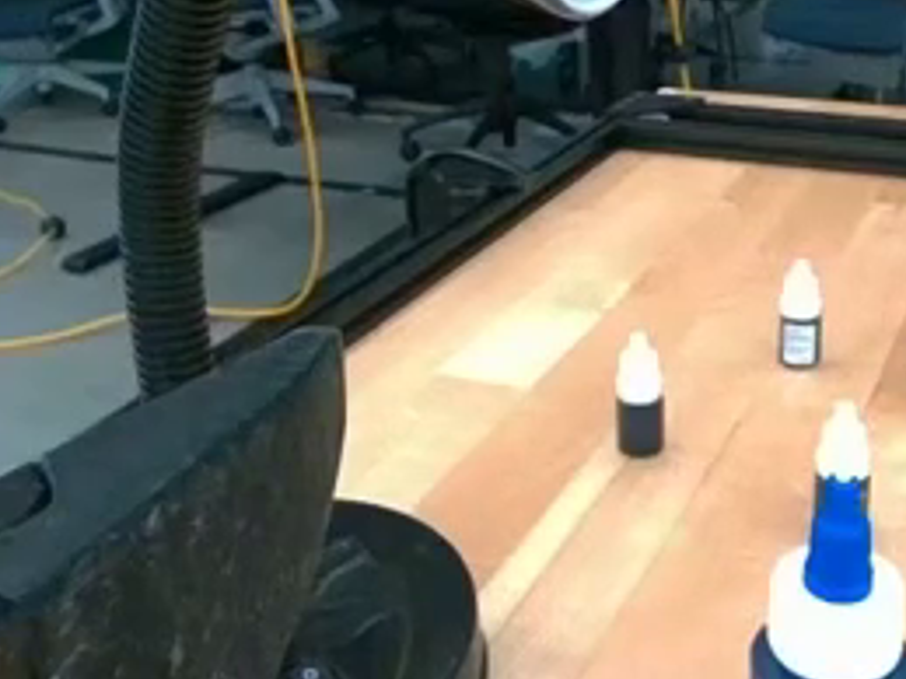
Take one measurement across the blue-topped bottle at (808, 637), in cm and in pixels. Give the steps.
True span ~ 2.8 cm
Endpoints: (757, 636), (904, 640)
Apparent span = sqrt((904 - 757)**2 + (640 - 636)**2) = 147 px
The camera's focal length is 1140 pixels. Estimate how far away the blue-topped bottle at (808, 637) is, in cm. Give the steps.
Depth = focal length * true span / apparent span = 1140 * 2.8 / 147 = 21.7 cm
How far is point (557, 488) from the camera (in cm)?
42.6
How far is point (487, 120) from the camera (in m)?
2.413
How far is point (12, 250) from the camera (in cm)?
207.0
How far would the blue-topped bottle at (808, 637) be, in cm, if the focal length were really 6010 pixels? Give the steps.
Depth = focal length * true span / apparent span = 6010 * 2.8 / 147 = 114.5 cm
